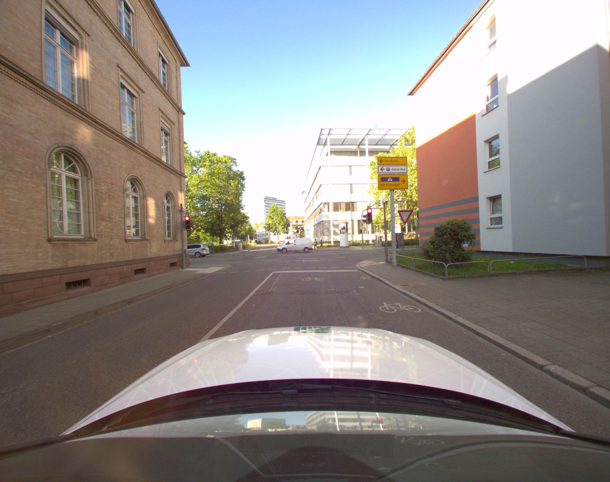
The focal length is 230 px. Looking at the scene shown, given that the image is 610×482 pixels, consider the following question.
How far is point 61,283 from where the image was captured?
658 cm

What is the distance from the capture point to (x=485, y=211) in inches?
450

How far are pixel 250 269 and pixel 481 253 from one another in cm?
1256

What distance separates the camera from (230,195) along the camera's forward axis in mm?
32717

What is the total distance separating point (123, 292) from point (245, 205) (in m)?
38.7

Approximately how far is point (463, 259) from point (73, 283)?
13.2 meters

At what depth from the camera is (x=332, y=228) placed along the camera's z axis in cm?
4329

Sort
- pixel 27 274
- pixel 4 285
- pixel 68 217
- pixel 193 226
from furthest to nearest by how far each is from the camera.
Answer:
pixel 193 226
pixel 68 217
pixel 27 274
pixel 4 285

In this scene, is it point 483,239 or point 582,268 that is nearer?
point 582,268

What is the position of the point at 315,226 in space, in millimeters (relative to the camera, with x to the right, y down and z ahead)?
(1733, -3405, 58470)

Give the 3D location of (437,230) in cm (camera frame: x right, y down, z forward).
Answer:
(505, -35, 895)

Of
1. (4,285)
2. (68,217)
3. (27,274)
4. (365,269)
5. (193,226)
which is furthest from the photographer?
(193,226)

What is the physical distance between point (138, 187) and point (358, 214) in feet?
136

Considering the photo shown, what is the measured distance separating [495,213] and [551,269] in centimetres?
469

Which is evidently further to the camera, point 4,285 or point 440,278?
point 440,278

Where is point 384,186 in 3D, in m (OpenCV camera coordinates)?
(3.66, -2.54, 11.12)

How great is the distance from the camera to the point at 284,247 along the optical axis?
28198 millimetres

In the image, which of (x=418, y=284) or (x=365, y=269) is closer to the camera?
(x=418, y=284)

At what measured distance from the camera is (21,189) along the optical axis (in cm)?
571

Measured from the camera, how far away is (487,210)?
11.4 m

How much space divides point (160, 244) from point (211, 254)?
17496mm

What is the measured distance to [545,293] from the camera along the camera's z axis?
5243 millimetres

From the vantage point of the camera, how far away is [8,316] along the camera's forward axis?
519 cm
